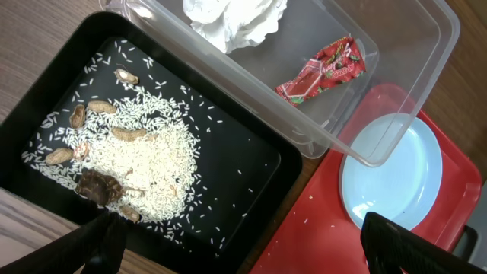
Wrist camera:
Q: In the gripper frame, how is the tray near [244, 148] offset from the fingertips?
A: right: 0.1cm, down: 7.7cm and forward: 20.4cm
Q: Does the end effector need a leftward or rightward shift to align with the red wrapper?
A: right
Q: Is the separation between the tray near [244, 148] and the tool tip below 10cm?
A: no
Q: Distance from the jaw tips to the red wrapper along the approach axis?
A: ~25.7cm
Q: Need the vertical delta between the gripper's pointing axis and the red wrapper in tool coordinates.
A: up: 1.6cm
